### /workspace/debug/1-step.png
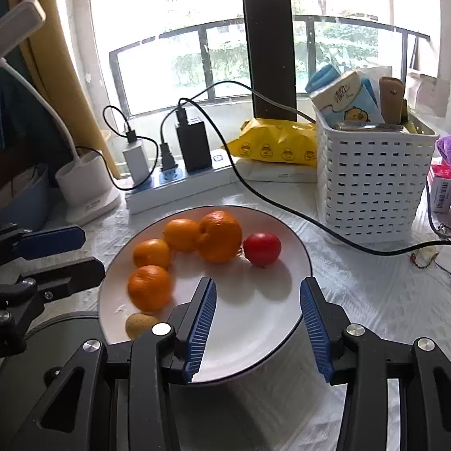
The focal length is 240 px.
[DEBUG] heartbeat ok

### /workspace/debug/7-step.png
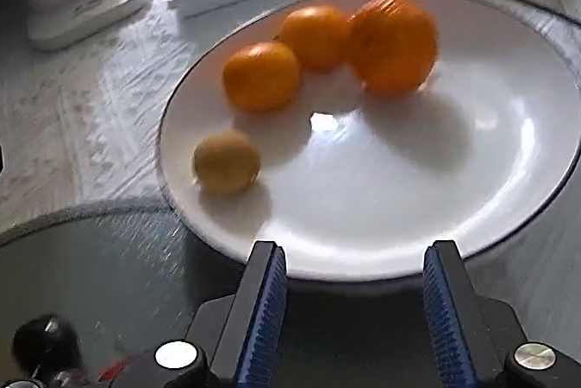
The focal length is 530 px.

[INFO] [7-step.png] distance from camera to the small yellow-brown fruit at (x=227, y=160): 20.1 cm
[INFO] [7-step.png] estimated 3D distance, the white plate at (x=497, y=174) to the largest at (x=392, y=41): 7.4 cm
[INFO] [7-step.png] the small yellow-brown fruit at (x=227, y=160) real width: 2.7 cm
